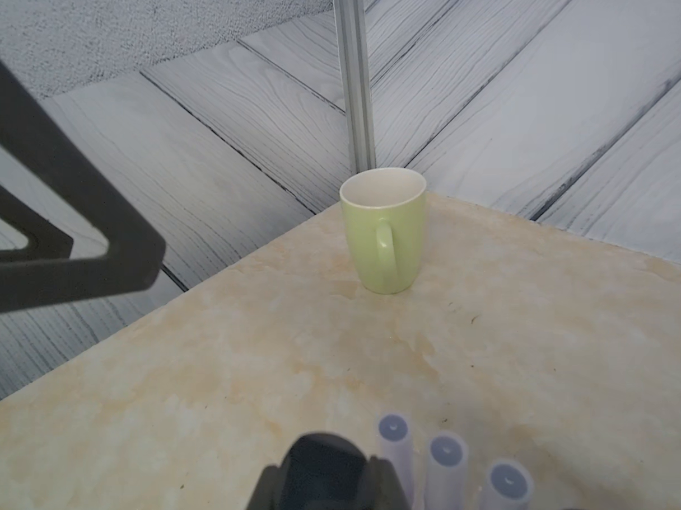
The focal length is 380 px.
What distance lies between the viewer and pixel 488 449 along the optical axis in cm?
25.4

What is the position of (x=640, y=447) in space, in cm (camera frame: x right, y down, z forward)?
(18.5, 11.1, 24.6)

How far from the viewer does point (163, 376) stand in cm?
33.3

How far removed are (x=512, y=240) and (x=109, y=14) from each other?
46.4cm

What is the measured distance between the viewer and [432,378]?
30.0cm

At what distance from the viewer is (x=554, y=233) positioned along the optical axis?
42.5 centimetres

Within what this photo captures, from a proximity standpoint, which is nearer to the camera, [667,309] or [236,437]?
[236,437]

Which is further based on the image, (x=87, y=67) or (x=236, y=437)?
(x=87, y=67)

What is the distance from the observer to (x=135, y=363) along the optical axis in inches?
13.73

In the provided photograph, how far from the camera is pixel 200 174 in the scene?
458 millimetres

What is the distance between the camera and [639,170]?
375mm

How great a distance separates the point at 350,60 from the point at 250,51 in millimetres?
143

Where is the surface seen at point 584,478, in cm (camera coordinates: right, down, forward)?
(14.5, 12.5, 23.5)

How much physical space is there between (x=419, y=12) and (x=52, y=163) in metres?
0.49

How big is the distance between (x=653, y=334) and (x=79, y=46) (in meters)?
0.55

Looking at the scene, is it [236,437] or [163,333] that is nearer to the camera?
[236,437]

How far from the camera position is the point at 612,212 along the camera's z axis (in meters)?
0.40
